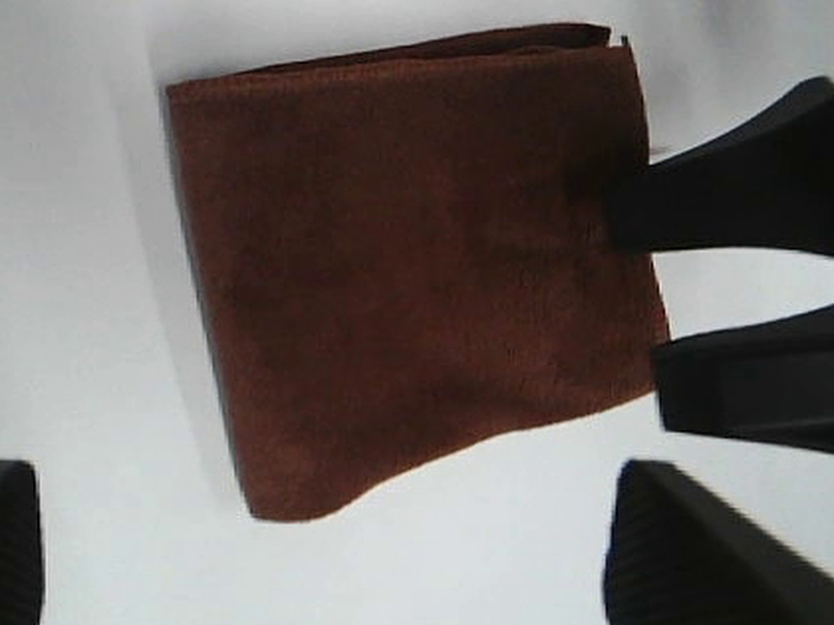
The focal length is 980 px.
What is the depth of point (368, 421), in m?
0.301
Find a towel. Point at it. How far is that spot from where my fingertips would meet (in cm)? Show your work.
Where the fingertips would meet: at (327, 531), depth ≈ 12.1 cm
Towel: at (421, 260), depth ≈ 30.2 cm
Ahead = object depth - fingertip depth = 30.2 - 12.1 = 18.1 cm
Right of the fingertips ≈ 2.9 cm
Down from the fingertips ≈ -3.6 cm
Distance = √(ahead² + right² + down²) = √(18.1² + 2.9² + (-3.6)²) = 18.7 cm
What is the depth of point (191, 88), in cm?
27.2
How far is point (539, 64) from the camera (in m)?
0.310
